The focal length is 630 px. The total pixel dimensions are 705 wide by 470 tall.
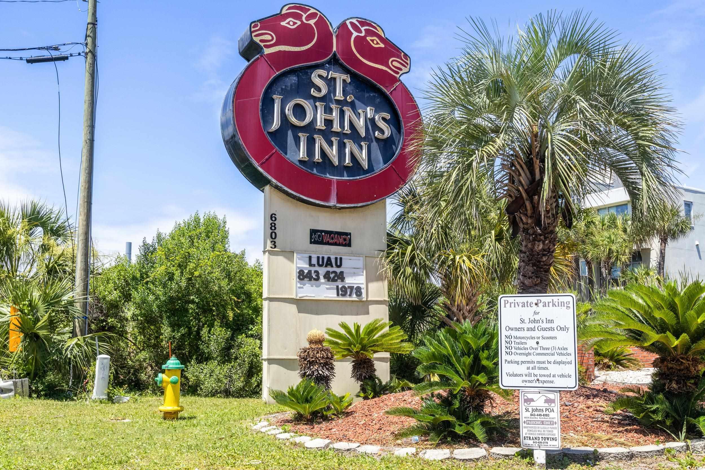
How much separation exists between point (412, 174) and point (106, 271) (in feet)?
34.2

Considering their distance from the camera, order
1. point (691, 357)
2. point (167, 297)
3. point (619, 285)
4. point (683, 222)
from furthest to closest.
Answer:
point (683, 222)
point (619, 285)
point (167, 297)
point (691, 357)

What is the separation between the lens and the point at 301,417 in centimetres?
1016

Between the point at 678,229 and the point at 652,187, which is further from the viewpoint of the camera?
the point at 678,229

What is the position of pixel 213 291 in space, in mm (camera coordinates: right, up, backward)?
(-3821, -1564, -17406)

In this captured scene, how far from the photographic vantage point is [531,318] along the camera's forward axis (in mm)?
7062

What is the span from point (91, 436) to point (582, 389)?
7.76 m

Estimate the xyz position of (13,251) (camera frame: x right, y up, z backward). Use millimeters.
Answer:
(-8436, -407, -15773)

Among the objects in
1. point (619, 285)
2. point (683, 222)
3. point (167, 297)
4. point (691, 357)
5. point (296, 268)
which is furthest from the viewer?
point (683, 222)

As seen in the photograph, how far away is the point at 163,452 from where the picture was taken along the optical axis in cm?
808

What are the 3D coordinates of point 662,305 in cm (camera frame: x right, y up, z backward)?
(405, -92, -827)

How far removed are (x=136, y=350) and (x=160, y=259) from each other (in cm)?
260

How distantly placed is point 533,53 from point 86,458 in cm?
893

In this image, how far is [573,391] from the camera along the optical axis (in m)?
10.2

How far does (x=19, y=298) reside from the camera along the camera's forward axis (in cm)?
1359

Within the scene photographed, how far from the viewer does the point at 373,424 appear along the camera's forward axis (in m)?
9.36

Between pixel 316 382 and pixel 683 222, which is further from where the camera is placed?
pixel 683 222

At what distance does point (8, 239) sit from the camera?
15.7 m

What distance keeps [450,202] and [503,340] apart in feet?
11.9

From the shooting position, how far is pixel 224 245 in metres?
20.1

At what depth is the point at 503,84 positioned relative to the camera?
1060cm

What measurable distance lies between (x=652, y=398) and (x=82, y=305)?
1180 cm
